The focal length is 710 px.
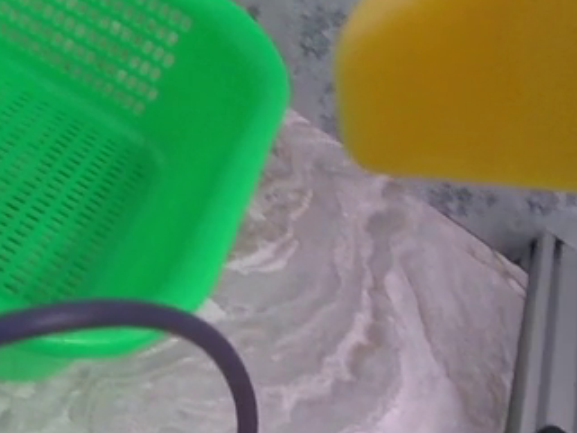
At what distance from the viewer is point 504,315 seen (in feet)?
1.71

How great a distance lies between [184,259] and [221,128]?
135 millimetres

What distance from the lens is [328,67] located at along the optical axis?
613 millimetres

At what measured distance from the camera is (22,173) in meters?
0.38

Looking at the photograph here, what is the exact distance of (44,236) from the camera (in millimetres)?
360

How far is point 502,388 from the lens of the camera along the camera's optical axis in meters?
0.47

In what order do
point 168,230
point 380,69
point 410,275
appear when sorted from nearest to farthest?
point 380,69
point 168,230
point 410,275

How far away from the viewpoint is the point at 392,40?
73 mm

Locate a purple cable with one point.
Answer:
(171,326)

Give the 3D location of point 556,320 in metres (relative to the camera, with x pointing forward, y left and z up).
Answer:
(0.549, -0.201, -0.080)

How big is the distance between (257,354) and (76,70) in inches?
8.10

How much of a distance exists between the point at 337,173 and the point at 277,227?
9.2 centimetres

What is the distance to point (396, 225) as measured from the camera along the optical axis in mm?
527

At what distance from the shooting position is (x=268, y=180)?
48.9 cm

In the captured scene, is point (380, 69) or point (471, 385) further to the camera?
point (471, 385)

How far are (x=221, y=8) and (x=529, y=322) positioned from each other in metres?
0.32

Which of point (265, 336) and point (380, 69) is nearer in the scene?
point (380, 69)

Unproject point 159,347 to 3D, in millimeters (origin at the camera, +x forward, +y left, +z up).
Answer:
(354, 67, -67)
